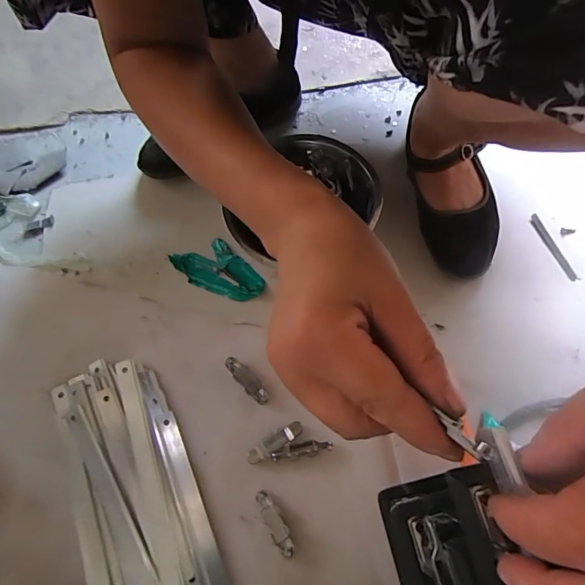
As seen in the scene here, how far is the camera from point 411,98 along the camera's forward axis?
590 millimetres

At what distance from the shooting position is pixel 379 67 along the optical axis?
0.61m

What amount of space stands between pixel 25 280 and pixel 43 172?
0.556 feet

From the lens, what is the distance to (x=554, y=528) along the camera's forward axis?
0.12 m

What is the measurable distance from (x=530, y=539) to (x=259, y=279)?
386mm

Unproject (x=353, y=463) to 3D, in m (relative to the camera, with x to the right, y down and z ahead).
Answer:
(0.060, 0.168, 0.390)

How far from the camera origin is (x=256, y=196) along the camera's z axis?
225 mm

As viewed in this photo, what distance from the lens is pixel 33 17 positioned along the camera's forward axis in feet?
1.26

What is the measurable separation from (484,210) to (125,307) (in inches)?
17.44

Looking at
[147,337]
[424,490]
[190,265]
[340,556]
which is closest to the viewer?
[424,490]

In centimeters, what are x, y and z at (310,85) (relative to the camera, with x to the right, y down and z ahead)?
(2.8, -32.2, 61.1)

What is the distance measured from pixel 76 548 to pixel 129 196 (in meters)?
0.41

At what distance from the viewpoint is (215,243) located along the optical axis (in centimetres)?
50.1

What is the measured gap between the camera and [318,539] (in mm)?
368

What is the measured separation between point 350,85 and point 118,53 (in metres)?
0.41

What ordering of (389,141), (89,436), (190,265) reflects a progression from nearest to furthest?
(89,436) < (190,265) < (389,141)

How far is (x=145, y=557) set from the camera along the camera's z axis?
1.172 feet

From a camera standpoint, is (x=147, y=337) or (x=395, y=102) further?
(x=395, y=102)

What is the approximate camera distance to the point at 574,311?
1.482 ft

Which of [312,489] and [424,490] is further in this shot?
[312,489]

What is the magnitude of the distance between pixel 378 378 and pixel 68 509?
1.250 feet

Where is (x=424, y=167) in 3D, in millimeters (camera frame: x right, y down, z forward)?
(162, -152, 476)

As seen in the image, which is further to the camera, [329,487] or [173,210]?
[173,210]
